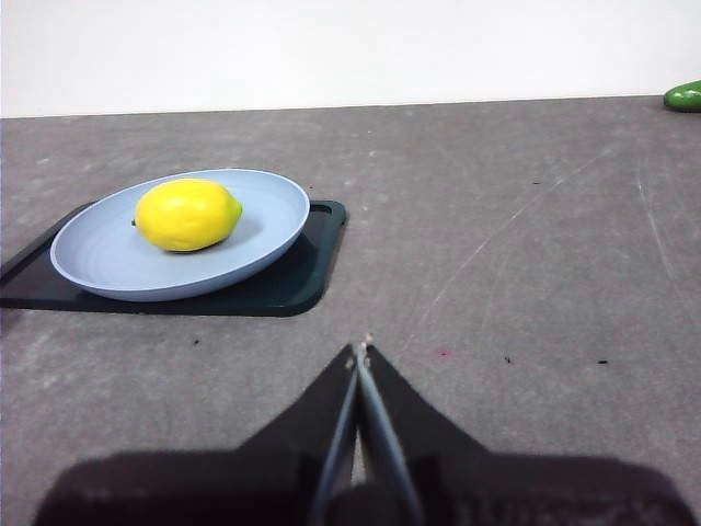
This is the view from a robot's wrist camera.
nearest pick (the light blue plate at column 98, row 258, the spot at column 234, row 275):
The spot at column 234, row 275
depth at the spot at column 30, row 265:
16.3 inches
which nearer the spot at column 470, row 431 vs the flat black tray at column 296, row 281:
The spot at column 470, row 431
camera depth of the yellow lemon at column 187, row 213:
14.6 inches
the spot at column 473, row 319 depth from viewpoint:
12.8 inches
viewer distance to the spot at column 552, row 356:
11.5 inches
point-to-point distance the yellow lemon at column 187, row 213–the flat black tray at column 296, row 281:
3.8 inches
